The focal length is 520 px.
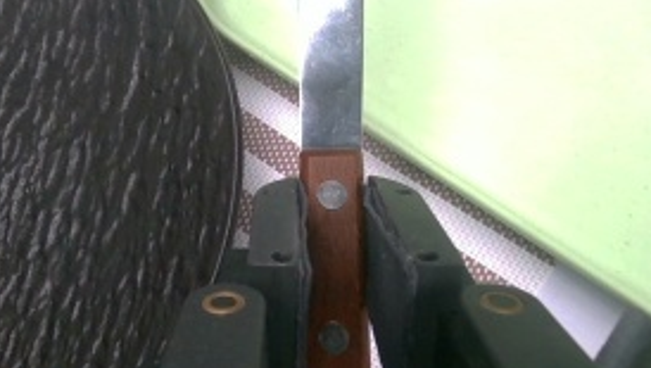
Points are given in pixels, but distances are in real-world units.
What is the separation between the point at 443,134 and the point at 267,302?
11.0 centimetres

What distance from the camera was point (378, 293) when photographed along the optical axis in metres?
0.09

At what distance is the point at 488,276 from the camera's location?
0.521 ft

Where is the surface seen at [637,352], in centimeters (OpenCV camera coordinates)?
(8.8, 4.8, 15.2)

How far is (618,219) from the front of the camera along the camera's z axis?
15.9 centimetres

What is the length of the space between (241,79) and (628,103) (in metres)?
0.12

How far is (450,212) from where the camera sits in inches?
6.45

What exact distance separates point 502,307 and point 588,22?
0.14 meters

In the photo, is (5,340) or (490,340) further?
(5,340)

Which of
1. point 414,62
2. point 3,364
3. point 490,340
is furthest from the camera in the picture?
point 414,62

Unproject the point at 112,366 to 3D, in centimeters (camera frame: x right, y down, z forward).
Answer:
(-5.7, 4.9, 13.3)

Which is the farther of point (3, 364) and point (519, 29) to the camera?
point (519, 29)

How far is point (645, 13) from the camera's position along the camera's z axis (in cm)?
17.7

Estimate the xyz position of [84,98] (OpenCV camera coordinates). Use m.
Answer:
(-0.081, -0.029, 0.166)

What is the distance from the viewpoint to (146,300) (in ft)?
0.47

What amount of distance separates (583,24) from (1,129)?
0.20 meters

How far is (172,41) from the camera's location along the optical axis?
161mm

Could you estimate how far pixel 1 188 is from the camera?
16.0cm

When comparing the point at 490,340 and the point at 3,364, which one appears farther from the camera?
the point at 3,364

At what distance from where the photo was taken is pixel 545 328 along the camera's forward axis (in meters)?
0.07

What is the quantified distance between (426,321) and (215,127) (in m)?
0.10

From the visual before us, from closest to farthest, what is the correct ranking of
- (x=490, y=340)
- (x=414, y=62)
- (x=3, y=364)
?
1. (x=490, y=340)
2. (x=3, y=364)
3. (x=414, y=62)

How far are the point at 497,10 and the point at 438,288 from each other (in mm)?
134
